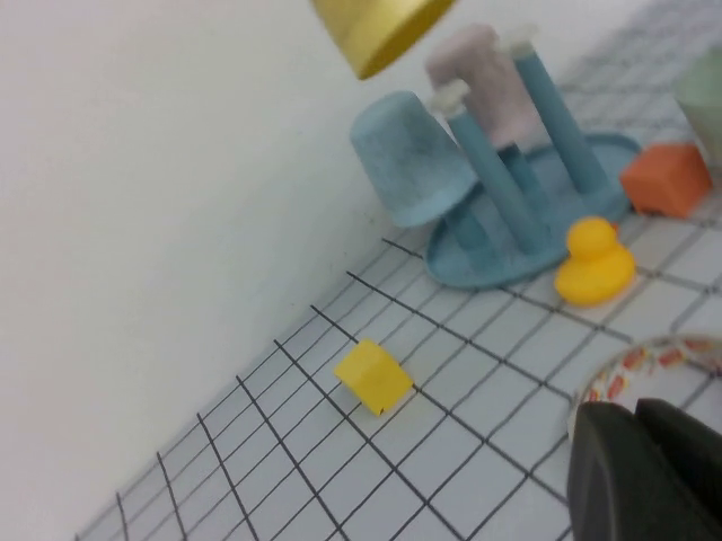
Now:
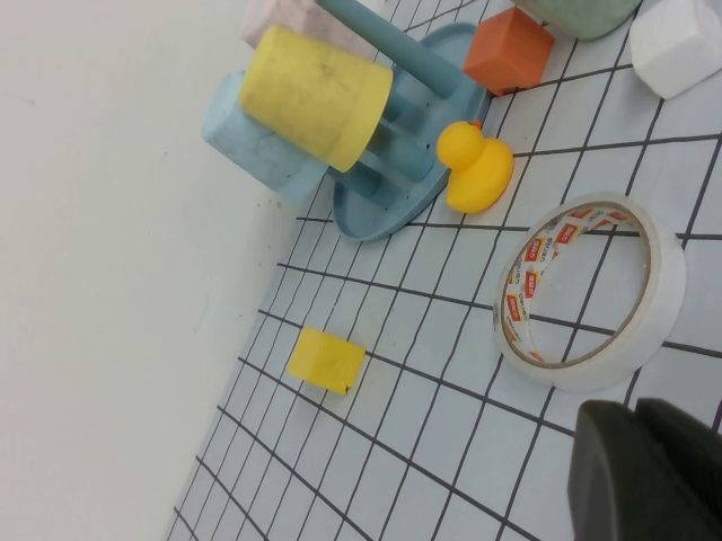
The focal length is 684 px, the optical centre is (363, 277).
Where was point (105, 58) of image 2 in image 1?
[290, 26]
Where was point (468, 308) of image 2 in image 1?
[538, 386]
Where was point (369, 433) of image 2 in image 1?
[391, 460]
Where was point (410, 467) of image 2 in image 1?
[425, 507]
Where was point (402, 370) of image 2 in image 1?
[446, 415]
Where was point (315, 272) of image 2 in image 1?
[384, 294]
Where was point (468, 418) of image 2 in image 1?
[504, 485]
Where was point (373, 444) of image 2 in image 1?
[393, 472]
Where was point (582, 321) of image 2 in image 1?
hidden
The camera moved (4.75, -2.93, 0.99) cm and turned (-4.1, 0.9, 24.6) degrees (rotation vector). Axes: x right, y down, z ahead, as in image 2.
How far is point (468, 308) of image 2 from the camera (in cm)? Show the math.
Match in image 1: (538, 386)
Lens distortion: small
Corrected for the turn = (538, 386) rotated by (4.1, -0.9, -24.6) degrees = (545, 258)
Parallax in x = 545 - 468 = 77 px
Pixels from centre = 545 - 363 = 182 px
Depth = (focal length · move right - pixels from centre · move ahead) / parallax = (684 · 4.75 - 182 · 0.99) / 77 = (3249 - 180.18) / 77 = 3068.82 / 77 = 39.9 cm
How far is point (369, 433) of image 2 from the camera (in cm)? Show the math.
Match in image 1: (391, 460)
Lens distortion: small
Corrected for the turn = (391, 460) rotated by (4.1, -0.9, -24.6) degrees = (442, 384)
Parallax in x = 442 - 369 = 73 px
Pixels from centre = 442 - 363 = 79 px
Depth = (focal length · move right - pixels from centre · move ahead) / parallax = (684 · 4.75 - 79 · 0.99) / 73 = (3249 - 78.21) / 73 = 3170.79 / 73 = 43.4 cm
